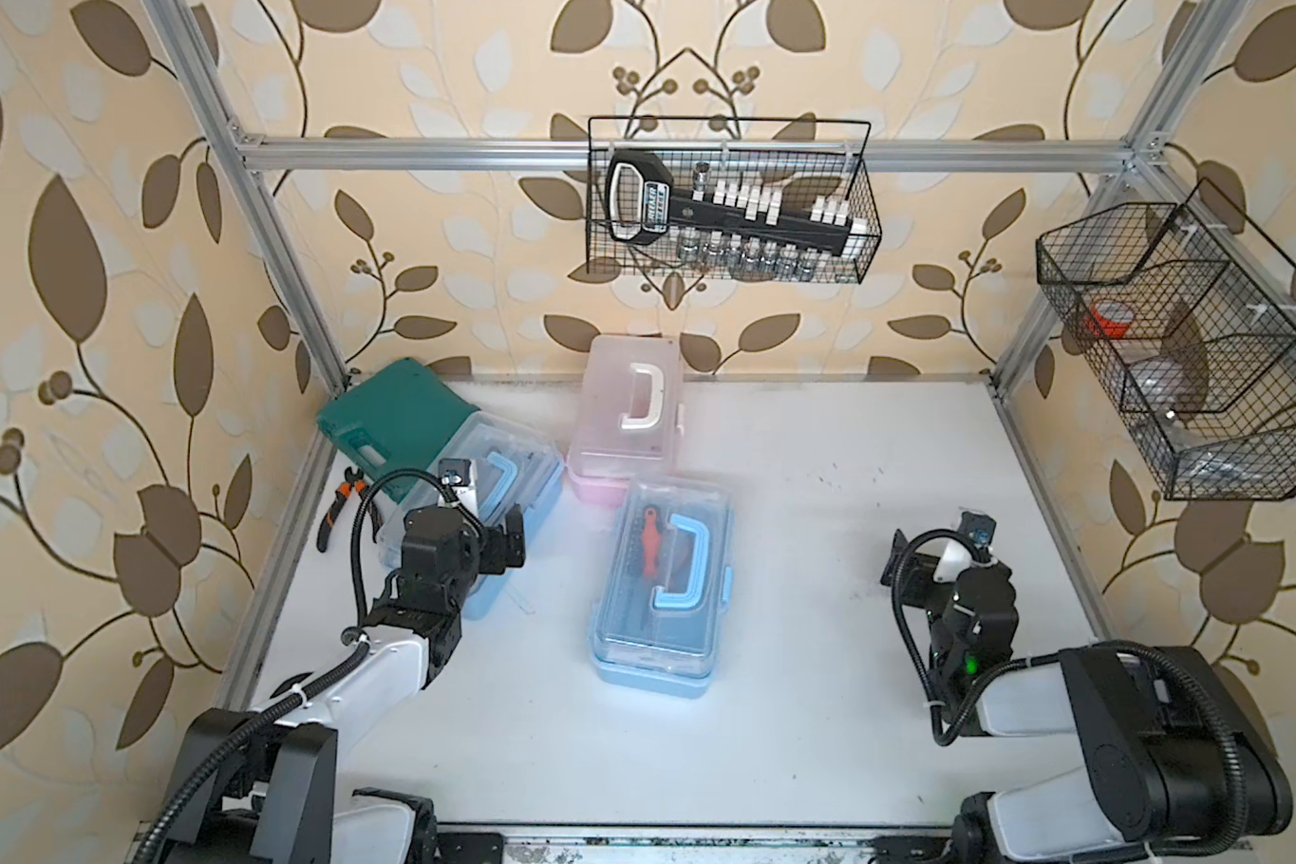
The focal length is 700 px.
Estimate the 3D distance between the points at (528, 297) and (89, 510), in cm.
65.0
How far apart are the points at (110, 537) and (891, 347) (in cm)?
113.5
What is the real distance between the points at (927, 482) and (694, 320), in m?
0.45
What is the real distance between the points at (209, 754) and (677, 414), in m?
0.76
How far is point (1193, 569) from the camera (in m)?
0.86
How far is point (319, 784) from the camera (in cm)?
43.7
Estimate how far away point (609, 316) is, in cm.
115.9
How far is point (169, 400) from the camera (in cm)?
84.1
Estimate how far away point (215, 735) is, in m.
0.44
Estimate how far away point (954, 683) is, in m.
0.71
